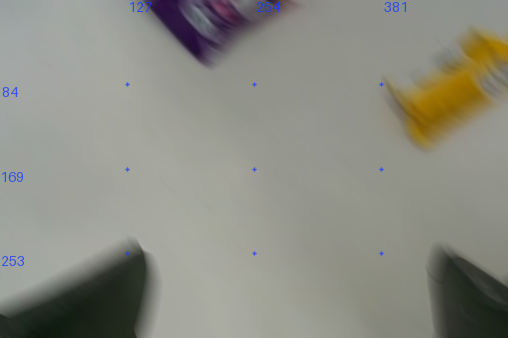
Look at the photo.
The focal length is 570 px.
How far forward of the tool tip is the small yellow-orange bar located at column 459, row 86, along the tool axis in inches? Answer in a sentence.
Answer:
The approach-axis offset between the TCP and the small yellow-orange bar located at column 459, row 86 is 12.8 inches.
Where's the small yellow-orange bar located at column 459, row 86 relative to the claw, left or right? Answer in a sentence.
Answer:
Relative to my fingers, the small yellow-orange bar located at column 459, row 86 is on my right.
